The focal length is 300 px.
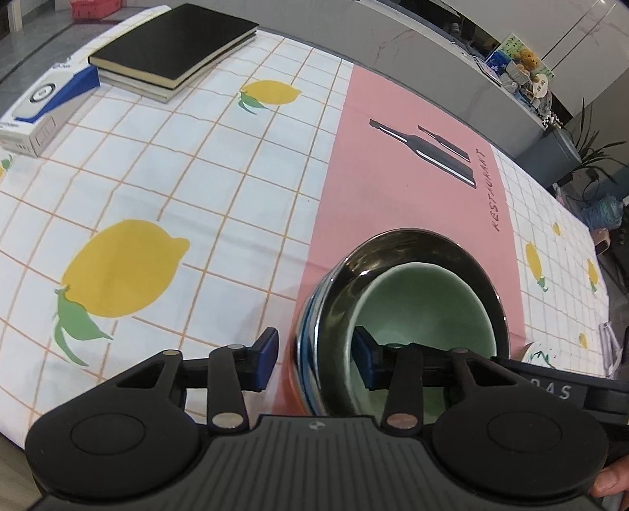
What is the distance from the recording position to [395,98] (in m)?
0.410

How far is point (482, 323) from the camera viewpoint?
0.148 metres

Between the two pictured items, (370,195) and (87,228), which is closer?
(87,228)

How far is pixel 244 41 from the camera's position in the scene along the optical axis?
1.110 feet

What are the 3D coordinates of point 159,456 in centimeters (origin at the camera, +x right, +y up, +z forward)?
(-3.1, -3.9, 4.3)

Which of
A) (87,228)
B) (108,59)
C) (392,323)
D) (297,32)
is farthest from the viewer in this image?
(297,32)

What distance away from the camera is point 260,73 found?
32.5 centimetres

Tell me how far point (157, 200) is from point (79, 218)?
0.071 m

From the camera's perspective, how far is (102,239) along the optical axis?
0.615 feet

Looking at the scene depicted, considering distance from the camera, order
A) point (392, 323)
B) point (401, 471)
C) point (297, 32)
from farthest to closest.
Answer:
point (297, 32) → point (392, 323) → point (401, 471)

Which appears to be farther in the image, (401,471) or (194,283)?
(194,283)

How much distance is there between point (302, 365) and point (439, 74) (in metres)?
1.589

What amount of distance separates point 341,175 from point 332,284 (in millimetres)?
191

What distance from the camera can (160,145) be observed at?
23.7cm

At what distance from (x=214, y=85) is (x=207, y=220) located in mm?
185

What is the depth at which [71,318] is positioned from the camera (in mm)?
157

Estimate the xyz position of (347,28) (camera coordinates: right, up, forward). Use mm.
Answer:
(153, 1081, 1100)

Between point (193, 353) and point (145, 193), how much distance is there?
0.445 ft

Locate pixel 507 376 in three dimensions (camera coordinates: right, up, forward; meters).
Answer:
(0.059, -0.036, 0.071)

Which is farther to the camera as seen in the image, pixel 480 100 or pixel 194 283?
pixel 480 100

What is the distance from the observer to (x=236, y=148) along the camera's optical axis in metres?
0.263

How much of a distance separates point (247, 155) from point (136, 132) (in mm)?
117

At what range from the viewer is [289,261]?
236 millimetres
